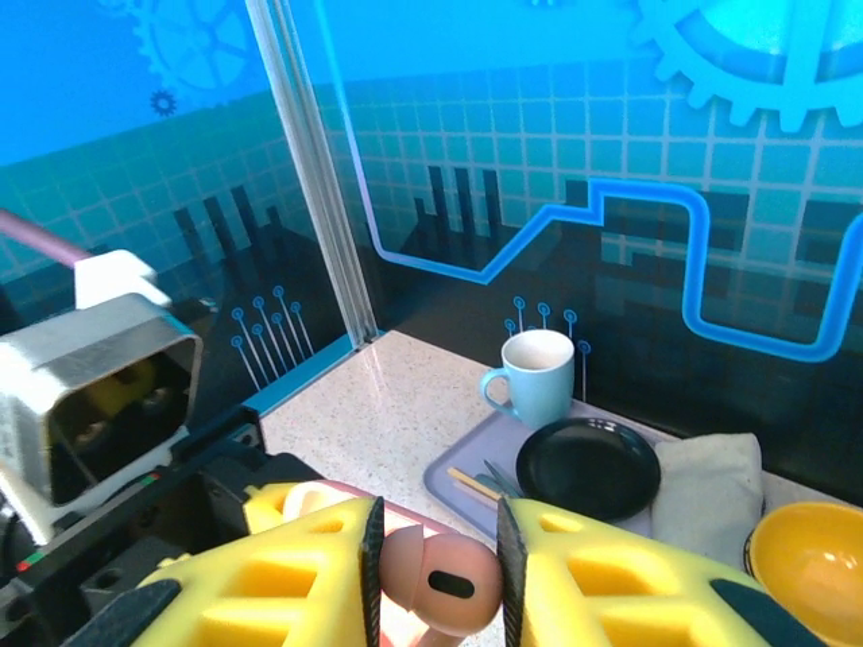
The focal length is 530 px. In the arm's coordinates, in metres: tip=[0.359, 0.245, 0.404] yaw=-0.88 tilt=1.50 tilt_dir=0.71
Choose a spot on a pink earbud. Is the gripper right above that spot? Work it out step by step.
Pink earbud: at (445, 578)
Where the gripper would land: (441, 524)
Offset right in the image: about 0.000 m
Offset up in the image: about -0.009 m
Image right, in the arm's axes = (cos(yaw), sin(yaw)) = (cos(-0.88), sin(-0.88)) = (0.637, -0.771)
Image up, in the arm's axes = (-sin(yaw), cos(yaw)) = (0.771, 0.637)
Move = offset right * image right + offset up * image up = 0.000 * (0.637, -0.771) + (-0.009) * (0.771, 0.637) = (-0.007, -0.006) m
Target = tip + move = (0.359, 0.245) + (-0.007, -0.006) = (0.352, 0.239) m
Length of the move = sqrt((-0.007)^2 + (-0.006)^2) = 0.009 m
Lined up (within 0.02 m)? 0.009 < 0.02, so yes
